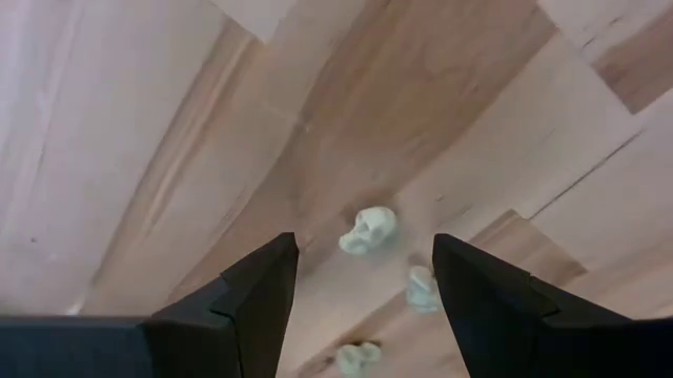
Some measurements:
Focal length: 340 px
How much more must the gripper move forward for its fingers to be level with the Halloween decoration (metres)? Answer in a sentence.
Answer:
Looking down the gripper's axis, the fingertips are behind the Halloween decoration by 0.011 m.
Gripper-frame vertical error to the Halloween decoration (metres)? Answer in a sentence.
Answer:
In the wrist view, the vertical jog that puts the tool tip in line with the Halloween decoration is 0.003 m up.
